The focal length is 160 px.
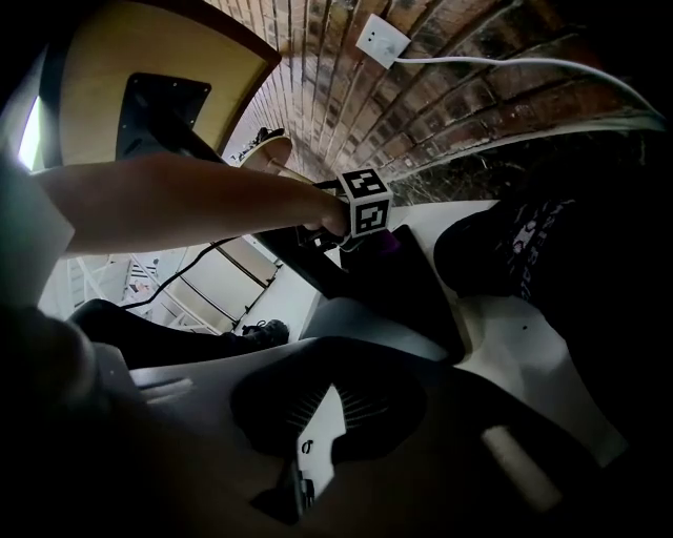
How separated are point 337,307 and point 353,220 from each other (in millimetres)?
199

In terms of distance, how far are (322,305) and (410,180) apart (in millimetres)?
469

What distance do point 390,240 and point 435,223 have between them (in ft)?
0.487

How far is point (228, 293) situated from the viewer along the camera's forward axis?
7.295 ft

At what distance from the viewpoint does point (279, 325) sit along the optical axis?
24.59 inches

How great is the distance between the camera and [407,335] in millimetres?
211

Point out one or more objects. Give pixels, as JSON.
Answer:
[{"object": "brick wall", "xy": [314, 84]}, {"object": "white socket", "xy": [375, 39]}]

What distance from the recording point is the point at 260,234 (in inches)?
11.61

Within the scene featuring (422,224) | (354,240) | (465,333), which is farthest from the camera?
(422,224)

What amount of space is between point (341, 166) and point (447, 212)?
636mm

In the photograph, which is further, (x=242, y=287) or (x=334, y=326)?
(x=242, y=287)

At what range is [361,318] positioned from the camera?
11.45 inches

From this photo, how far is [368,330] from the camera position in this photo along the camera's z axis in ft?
0.865

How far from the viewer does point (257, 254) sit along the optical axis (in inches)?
111.38

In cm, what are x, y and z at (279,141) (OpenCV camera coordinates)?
(-34.0, -73.7, 78.4)

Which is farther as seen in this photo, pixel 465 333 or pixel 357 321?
pixel 357 321

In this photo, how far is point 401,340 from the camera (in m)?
0.212

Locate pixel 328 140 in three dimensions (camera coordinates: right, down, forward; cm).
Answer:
(-3.4, -57.4, 62.7)
